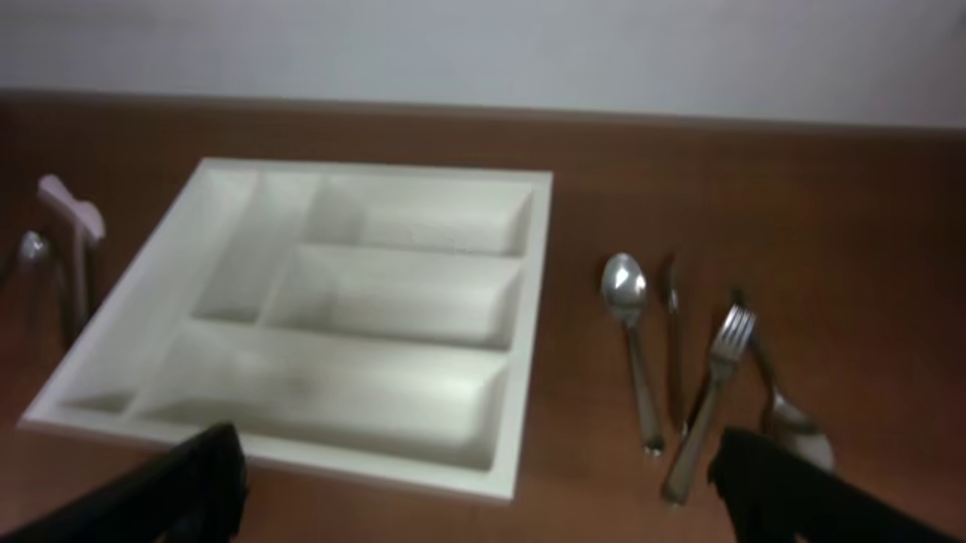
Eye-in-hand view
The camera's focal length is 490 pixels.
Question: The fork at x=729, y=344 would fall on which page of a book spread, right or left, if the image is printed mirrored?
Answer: Left

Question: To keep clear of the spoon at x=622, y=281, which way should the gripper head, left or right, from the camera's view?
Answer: Left

